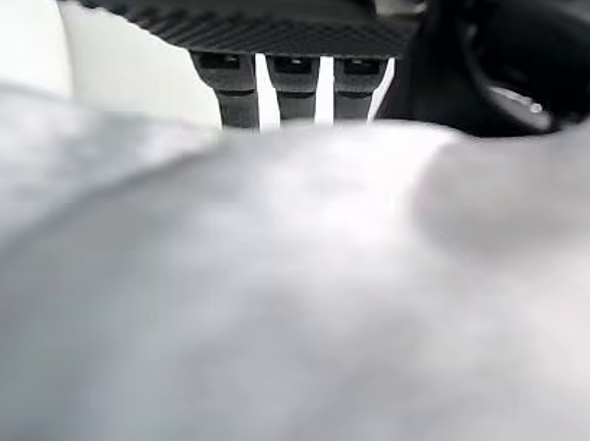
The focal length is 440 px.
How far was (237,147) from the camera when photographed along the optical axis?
0.300 feet

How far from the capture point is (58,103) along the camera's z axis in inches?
4.60

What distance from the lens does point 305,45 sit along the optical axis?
0.07m

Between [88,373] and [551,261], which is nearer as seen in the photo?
[551,261]

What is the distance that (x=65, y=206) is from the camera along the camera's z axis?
0.12 metres

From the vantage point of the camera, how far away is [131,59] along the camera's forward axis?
0.53 m

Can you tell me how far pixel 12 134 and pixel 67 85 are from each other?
41.7 centimetres

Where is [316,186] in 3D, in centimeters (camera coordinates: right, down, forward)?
(0.5, -0.8, 10.6)

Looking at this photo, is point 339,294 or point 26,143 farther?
point 26,143

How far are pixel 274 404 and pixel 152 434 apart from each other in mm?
52

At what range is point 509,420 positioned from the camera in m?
0.04

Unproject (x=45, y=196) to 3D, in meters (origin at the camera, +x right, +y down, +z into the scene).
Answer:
(-0.064, -0.006, 0.120)

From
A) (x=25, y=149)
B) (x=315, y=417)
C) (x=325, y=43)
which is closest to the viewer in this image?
(x=315, y=417)

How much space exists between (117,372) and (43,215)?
4.9 cm

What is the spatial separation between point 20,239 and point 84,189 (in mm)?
18

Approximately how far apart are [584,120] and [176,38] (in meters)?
0.06

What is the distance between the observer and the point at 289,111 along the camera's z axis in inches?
5.71

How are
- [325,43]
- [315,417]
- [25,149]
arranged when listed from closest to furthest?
[315,417] < [325,43] < [25,149]

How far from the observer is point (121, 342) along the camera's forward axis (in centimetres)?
9.0

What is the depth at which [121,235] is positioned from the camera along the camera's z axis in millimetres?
108

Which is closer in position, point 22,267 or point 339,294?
point 339,294

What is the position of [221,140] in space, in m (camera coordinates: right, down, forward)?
(-0.015, -0.017, 0.094)
